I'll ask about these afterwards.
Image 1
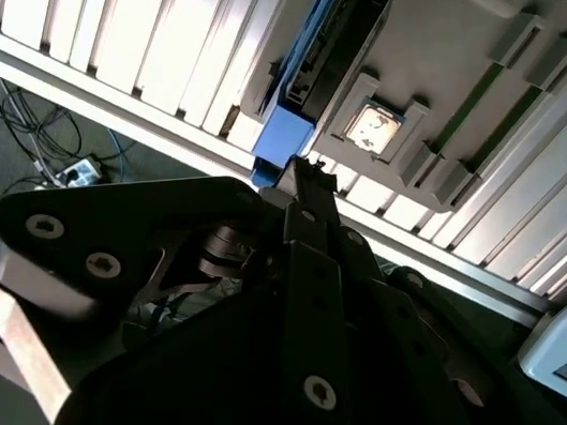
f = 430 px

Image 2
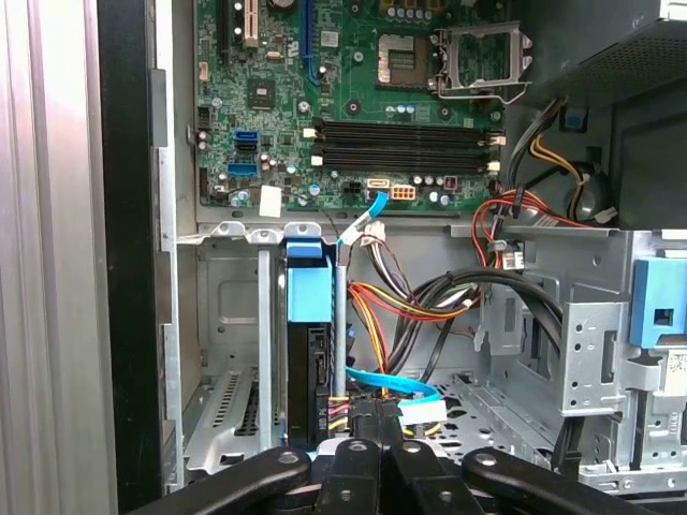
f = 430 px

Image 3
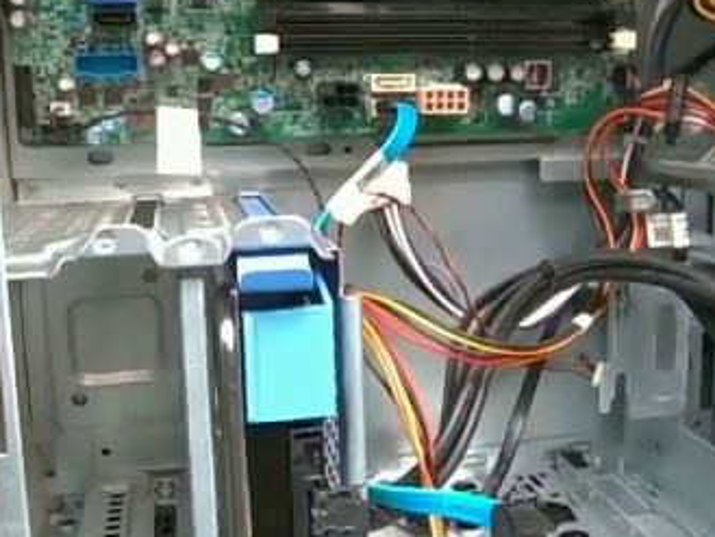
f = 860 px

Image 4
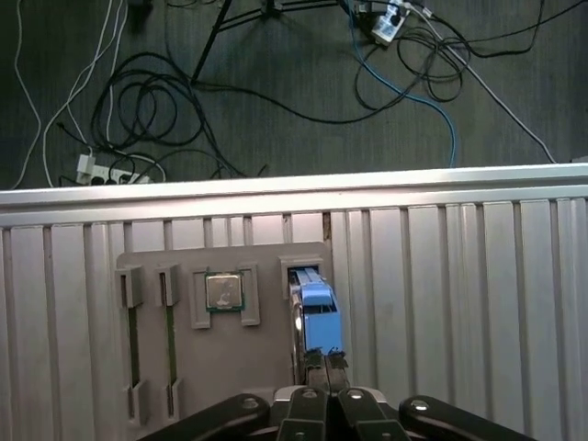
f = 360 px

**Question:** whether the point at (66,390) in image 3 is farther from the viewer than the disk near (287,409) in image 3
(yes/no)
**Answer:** Yes.

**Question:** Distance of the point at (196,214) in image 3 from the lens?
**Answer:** 26.3 cm.

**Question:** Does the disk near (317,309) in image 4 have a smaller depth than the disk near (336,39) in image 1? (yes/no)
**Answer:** No.

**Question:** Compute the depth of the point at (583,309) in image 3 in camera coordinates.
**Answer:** 32.9 cm.

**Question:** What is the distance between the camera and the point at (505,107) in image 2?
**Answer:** 36.2 cm.

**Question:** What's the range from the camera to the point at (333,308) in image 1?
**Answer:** 8.6 cm.

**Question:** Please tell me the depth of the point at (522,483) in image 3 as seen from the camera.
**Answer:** 37.8 cm.

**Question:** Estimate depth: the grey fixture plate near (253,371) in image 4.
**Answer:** 35.4 cm.

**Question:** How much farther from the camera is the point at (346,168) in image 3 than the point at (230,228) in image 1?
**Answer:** 23.7 cm.

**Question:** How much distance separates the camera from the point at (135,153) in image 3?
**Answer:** 32.8 cm.

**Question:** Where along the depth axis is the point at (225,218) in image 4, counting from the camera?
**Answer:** 36.3 cm.

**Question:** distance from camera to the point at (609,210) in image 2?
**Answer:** 36.7 cm.

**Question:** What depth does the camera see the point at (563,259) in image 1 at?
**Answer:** 41.2 cm.

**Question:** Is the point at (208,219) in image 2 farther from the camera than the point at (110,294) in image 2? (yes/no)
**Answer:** Yes.

